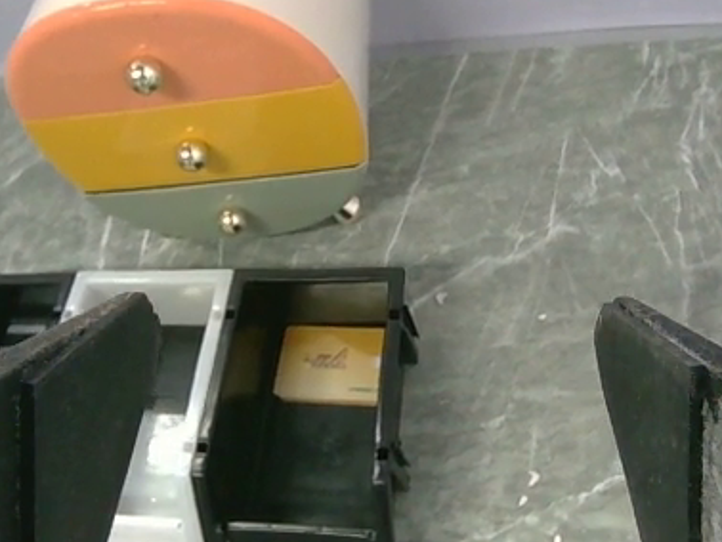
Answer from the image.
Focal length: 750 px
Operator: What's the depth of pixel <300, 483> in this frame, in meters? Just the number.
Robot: 0.522
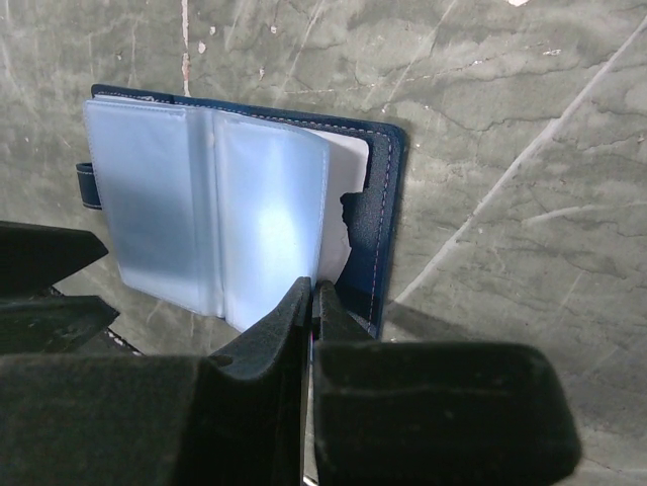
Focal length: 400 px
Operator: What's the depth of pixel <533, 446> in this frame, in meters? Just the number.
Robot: 0.029
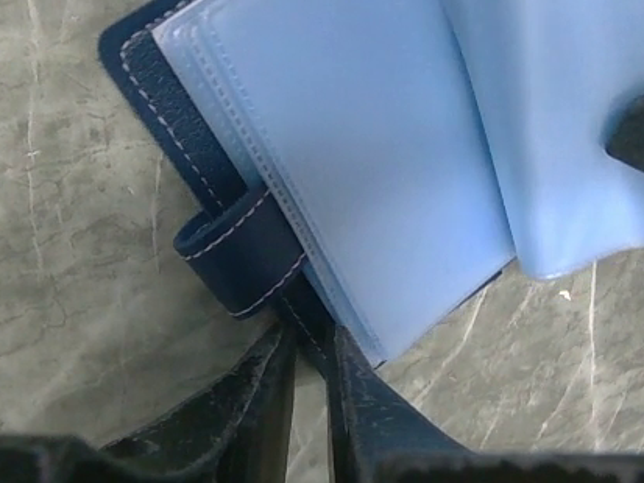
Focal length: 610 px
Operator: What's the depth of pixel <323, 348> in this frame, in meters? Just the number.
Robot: 0.149
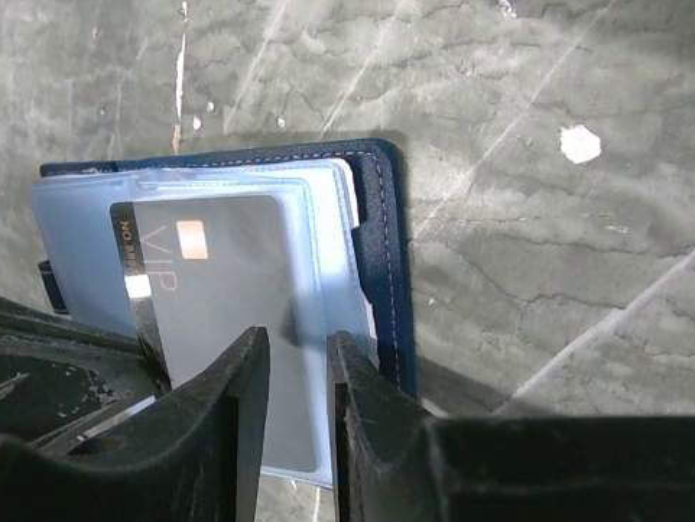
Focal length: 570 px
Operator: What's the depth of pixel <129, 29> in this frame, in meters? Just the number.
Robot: 0.180
